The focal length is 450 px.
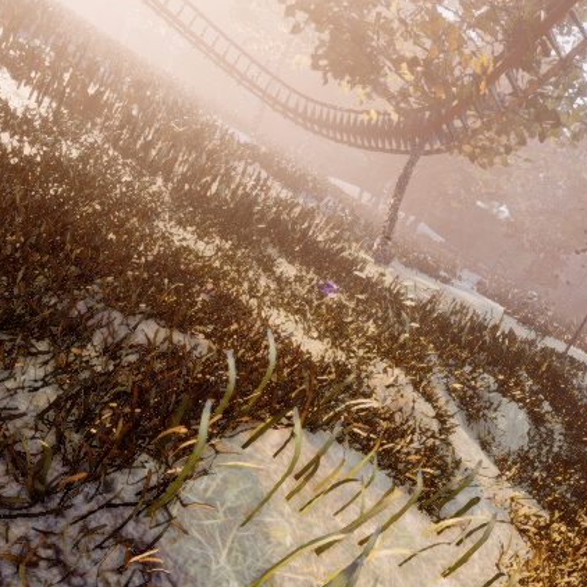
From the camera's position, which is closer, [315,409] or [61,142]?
[315,409]

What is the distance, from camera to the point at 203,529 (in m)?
3.38

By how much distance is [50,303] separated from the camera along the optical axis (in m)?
5.14

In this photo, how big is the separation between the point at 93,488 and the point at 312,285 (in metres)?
10.5

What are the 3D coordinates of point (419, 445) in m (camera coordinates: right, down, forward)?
(2.27, 2.75, 7.53)

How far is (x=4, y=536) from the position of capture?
8.52 ft

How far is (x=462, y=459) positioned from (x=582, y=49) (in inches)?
597

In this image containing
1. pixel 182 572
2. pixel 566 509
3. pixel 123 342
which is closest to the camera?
pixel 182 572

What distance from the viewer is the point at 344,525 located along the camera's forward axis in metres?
4.82

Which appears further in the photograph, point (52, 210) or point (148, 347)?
point (52, 210)

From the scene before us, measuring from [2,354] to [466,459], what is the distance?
26.7 ft

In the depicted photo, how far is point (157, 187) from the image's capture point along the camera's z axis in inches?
508

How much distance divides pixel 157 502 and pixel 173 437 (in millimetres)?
1019

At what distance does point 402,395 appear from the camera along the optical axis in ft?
26.9

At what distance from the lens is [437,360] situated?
35.8 feet

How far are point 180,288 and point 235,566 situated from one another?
16.0 ft

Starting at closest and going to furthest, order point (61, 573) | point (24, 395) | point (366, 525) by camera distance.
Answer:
point (61, 573) < point (24, 395) < point (366, 525)

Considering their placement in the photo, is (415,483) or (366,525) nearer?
(366,525)

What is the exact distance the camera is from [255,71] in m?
79.7

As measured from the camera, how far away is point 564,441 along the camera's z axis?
11774mm

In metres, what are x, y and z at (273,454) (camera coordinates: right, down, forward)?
(-0.22, 1.84, 4.92)

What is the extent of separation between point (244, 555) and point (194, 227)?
369 inches

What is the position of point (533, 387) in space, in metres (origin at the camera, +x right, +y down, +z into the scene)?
(7.71, 3.03, 13.29)
